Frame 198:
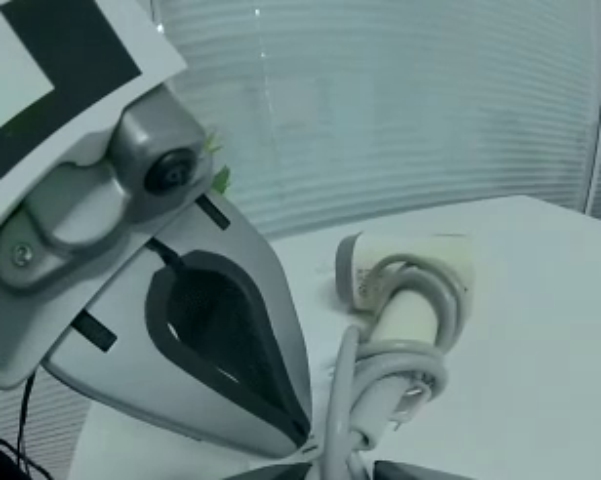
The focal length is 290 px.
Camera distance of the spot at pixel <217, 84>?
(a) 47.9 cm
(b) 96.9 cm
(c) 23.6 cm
a
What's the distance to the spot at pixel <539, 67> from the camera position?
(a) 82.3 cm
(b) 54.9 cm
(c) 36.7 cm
b
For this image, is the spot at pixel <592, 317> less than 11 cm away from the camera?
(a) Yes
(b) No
b
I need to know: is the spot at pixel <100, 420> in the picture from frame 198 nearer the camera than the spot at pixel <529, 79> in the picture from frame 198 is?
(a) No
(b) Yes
b
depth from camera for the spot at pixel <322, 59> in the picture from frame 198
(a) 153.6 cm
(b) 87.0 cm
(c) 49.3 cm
c
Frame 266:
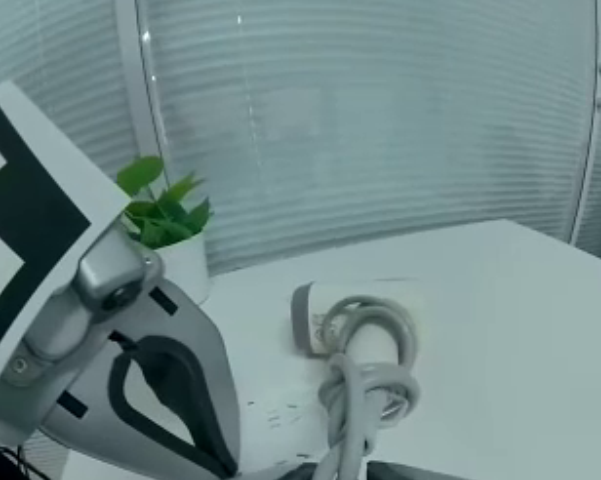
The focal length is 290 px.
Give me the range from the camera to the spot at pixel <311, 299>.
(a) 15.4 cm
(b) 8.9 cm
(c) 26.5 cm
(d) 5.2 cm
c
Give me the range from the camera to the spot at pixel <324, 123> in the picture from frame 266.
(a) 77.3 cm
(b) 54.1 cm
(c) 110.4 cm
b
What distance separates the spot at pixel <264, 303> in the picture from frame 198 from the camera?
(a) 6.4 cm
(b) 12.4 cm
b
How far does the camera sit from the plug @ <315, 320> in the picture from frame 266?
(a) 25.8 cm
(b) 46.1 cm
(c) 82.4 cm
a
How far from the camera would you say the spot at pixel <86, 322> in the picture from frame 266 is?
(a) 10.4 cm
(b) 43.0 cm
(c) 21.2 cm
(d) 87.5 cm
a
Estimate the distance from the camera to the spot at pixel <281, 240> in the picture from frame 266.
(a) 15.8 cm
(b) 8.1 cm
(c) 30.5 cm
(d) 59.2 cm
d
